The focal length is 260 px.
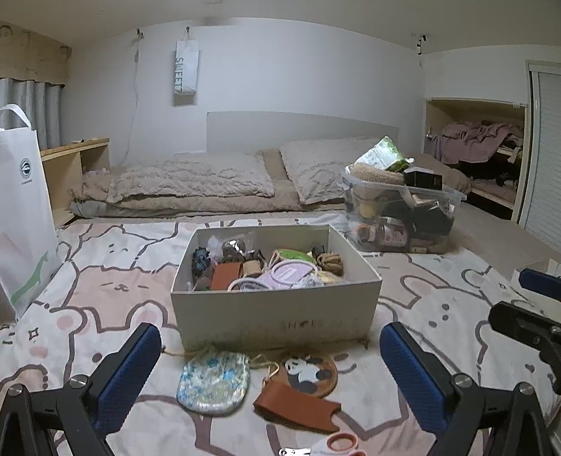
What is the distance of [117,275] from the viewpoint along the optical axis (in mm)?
538

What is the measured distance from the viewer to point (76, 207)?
0.833 m

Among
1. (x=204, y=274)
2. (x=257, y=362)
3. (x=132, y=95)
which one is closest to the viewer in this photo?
(x=257, y=362)

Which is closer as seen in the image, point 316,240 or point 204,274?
point 204,274

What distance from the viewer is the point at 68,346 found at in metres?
0.301

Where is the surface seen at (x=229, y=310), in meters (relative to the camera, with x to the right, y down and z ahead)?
(-0.069, 0.111, 0.339)

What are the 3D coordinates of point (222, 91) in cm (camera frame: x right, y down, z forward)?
(-29.3, -72.1, 122.6)

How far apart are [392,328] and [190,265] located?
435 millimetres

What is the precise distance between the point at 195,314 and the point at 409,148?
171.6 centimetres

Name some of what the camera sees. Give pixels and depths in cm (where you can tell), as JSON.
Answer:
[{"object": "white tote bag", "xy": [5, 222]}, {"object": "cartoon-animal blanket", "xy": [442, 299], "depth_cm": 49.4}, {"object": "blue-patterned drawstring pouch", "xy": [213, 380], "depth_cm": 30.7}, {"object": "brown leather sleeve", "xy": [296, 408], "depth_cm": 26.0}, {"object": "lilac pouch", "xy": [288, 273], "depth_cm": 45.9}, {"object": "clear plastic bin", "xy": [399, 217]}]

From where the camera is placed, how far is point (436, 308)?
0.466 meters

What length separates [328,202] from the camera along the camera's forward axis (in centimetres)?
107.6

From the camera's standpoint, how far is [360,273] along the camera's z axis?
1.442 ft

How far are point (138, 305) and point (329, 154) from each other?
102.3 centimetres

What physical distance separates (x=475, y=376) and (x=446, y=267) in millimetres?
404

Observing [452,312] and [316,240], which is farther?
[316,240]

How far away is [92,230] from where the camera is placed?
73.4cm

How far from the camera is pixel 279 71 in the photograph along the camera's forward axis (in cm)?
124.1
